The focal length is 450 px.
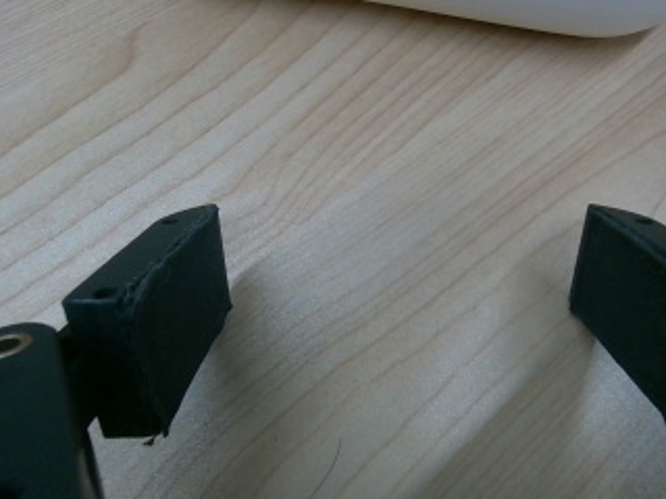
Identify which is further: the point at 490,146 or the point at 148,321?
the point at 490,146

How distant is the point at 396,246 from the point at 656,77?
0.095 m

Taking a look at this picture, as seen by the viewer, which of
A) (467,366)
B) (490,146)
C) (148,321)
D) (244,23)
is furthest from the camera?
(244,23)

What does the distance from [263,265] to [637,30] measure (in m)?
0.125

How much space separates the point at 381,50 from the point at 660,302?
0.104m

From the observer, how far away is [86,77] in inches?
5.49

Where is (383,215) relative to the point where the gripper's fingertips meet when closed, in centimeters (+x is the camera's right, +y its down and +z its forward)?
(-0.1, -0.4, 0.7)

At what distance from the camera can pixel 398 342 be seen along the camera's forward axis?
0.102 m

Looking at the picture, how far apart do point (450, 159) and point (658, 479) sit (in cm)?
8.6

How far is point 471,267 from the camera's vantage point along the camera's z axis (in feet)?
0.351

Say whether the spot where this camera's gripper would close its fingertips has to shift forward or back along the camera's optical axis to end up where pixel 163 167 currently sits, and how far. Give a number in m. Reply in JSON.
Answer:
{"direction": "forward", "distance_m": 0.018}

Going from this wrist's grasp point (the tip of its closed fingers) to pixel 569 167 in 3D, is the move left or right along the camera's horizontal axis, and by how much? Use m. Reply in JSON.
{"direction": "right", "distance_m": 0.049}

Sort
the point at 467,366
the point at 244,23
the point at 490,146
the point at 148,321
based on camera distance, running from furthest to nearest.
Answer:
the point at 244,23 > the point at 490,146 > the point at 467,366 > the point at 148,321

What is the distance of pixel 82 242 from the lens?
11.8 centimetres

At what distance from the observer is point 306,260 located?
11.2 cm

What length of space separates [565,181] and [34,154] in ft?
0.469

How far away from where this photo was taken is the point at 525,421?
93 mm

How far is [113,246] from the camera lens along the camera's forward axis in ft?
0.385

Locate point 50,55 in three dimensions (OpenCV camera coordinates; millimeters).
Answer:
(-85, -59, 144)

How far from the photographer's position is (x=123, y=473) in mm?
96

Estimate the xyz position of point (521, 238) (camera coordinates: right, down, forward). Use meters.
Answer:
(0.047, -0.003, 0.109)

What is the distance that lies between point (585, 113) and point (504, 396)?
8.3 centimetres

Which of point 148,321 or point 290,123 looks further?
point 290,123

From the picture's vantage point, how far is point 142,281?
65 mm

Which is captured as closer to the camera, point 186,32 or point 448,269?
point 448,269

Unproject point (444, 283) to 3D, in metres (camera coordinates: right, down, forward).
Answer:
(0.027, 0.008, 0.106)

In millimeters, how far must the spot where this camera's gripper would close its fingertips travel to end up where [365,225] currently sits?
9
